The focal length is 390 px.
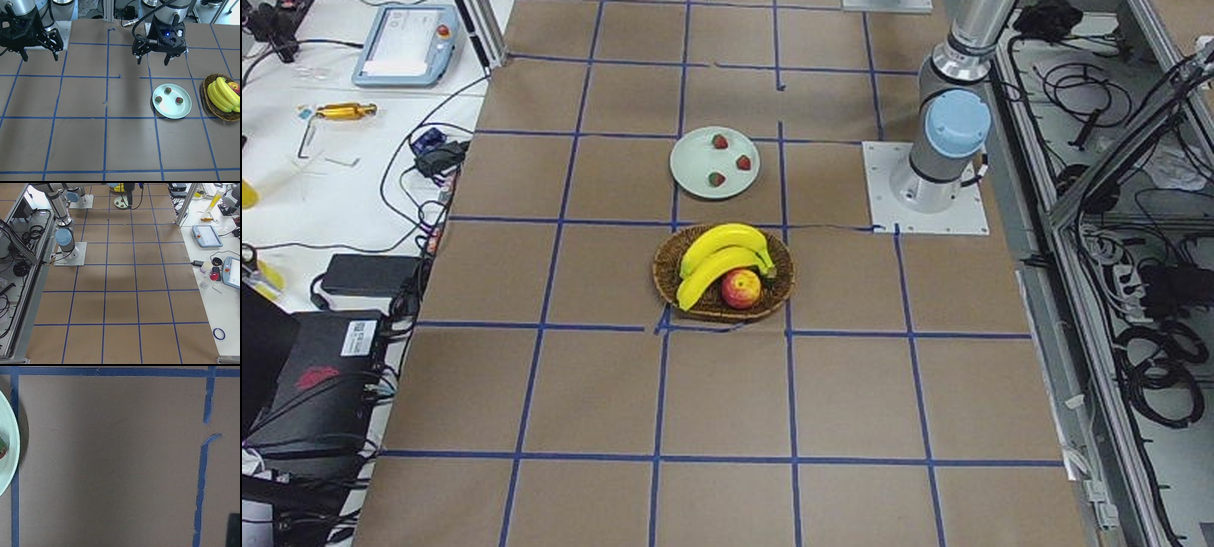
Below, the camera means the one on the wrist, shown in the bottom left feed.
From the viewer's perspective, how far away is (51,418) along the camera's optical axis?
1.534ft

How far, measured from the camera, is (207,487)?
51.5 centimetres

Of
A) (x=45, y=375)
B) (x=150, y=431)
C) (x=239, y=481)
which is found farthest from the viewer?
(x=239, y=481)

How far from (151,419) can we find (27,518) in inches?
7.98

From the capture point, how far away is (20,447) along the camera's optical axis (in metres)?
0.472

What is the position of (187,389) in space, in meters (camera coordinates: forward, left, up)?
(0.480, -0.083, 0.082)

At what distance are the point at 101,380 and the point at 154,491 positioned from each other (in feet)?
0.516

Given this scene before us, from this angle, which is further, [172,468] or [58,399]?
[172,468]

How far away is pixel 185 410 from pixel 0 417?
0.226 meters

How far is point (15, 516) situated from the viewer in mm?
493

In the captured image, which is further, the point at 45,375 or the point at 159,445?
the point at 159,445

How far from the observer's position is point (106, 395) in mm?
469

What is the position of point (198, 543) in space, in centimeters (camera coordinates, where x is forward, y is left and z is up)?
(53.3, -10.3, -11.5)

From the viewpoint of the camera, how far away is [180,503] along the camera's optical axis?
1.691 feet

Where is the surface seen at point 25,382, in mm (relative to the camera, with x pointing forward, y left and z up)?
(453, 114, 88)

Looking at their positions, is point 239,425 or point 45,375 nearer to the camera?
point 45,375

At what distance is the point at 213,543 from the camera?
0.536 meters

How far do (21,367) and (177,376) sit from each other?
0.189m

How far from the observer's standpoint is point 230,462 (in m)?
0.510

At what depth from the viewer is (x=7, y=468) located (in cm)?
45.8

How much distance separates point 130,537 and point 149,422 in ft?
0.505

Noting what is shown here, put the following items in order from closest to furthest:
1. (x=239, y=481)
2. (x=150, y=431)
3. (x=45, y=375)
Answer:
(x=45, y=375), (x=150, y=431), (x=239, y=481)

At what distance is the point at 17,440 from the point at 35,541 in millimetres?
144
